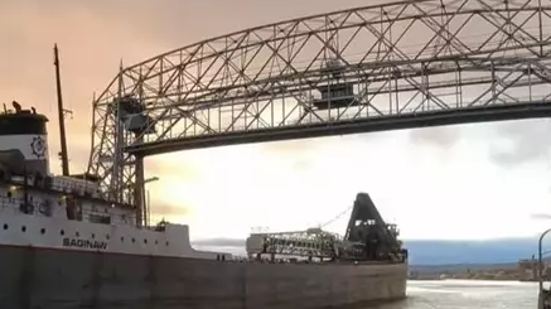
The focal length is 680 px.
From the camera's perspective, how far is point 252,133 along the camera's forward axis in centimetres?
4824

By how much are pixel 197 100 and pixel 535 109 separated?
22.1m

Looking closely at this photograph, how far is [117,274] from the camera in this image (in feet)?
95.4

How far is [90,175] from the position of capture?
37.5 metres

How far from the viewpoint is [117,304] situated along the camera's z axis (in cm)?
2890

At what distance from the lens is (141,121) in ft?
167

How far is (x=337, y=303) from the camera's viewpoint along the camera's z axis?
58.1 m

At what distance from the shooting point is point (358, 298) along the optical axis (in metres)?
65.2

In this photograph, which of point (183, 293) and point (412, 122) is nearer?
point (183, 293)

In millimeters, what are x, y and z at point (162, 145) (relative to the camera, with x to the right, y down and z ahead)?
(-8426, -636, 50016)

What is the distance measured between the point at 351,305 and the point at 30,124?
39473 millimetres

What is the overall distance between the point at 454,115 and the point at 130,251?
2394 centimetres

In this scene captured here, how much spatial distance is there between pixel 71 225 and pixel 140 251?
5.66 meters

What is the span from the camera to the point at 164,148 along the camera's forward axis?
50.1 m

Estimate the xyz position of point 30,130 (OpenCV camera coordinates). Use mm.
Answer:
(-10991, -1101, 29778)

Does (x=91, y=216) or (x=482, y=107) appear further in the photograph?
(x=482, y=107)

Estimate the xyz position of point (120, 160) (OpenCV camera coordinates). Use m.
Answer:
(-11.63, 0.46, 50.26)

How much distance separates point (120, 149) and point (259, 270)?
1496 cm

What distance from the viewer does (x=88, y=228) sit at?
28.2 metres

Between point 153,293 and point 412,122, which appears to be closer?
point 153,293

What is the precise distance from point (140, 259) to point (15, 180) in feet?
24.3
